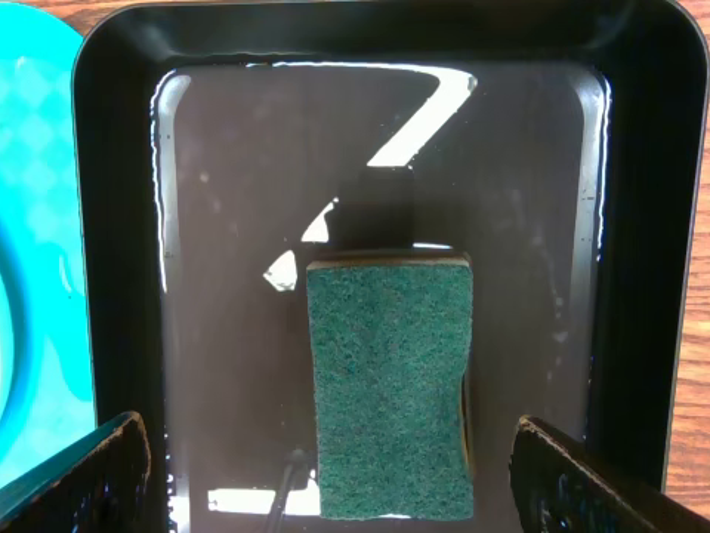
If the robot picked up the black tray @ [632, 42], would it need to carry it left or right to reach the green sponge @ [388, 304]? Answer in JSON.
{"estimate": "left"}
Which vertical direction in the image takes the gripper away from the black tray @ [632, 42], down or up? Answer in JSON.
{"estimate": "down"}
On screen, must the black tray @ [632, 42] move down or up to reach the green sponge @ [388, 304]? Answer in JSON.
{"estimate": "down"}
